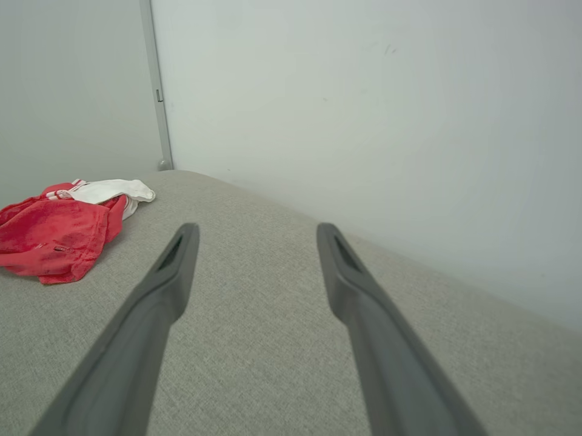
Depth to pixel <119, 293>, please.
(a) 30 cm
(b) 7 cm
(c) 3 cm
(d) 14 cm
(a)
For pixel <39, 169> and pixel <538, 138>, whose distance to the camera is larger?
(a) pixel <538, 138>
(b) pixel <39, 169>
(b)
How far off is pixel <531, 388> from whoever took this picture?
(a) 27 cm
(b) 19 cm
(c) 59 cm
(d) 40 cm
(a)
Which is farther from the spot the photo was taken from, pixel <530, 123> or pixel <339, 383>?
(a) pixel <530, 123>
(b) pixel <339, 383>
(a)
